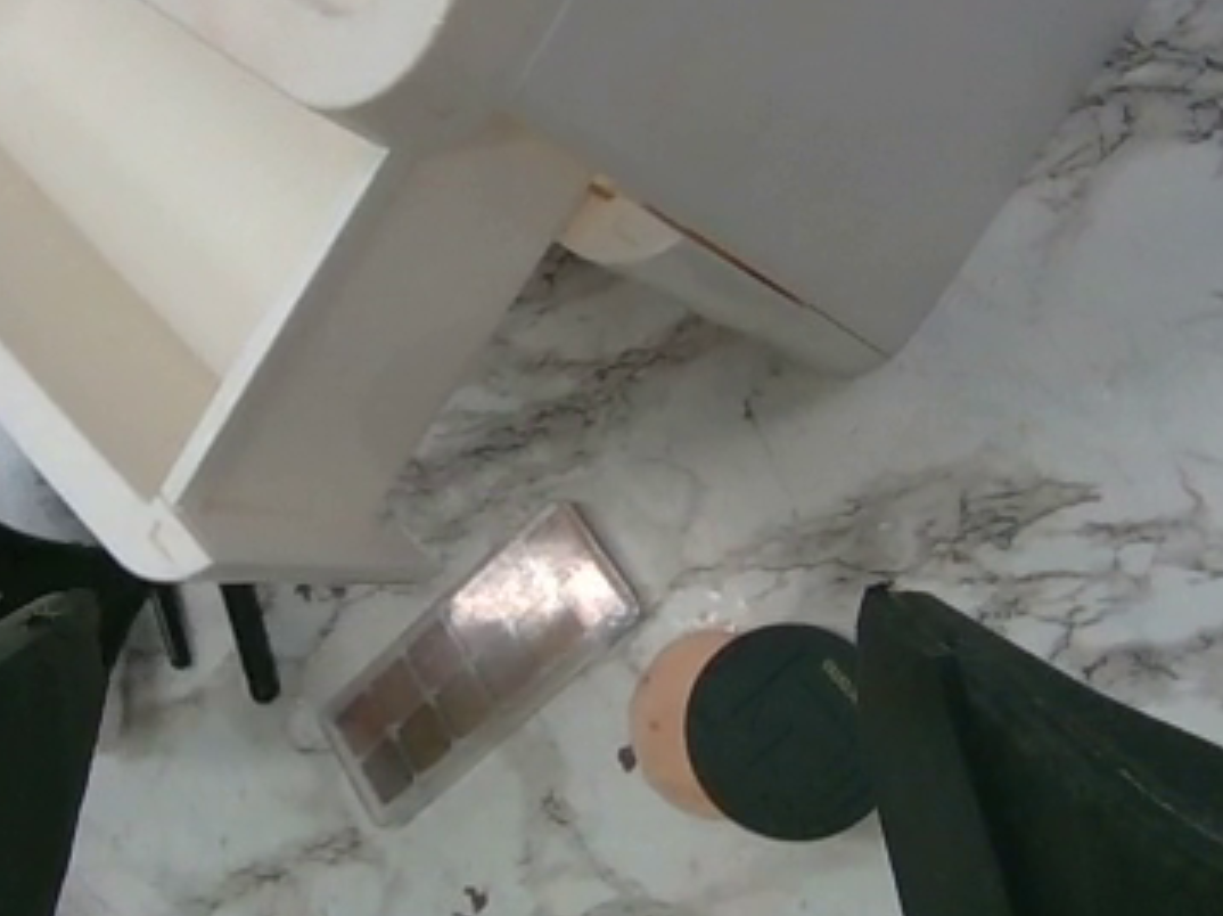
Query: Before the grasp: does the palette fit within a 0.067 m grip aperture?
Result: Yes.
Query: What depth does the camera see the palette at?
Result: Approximately 0.467 m.
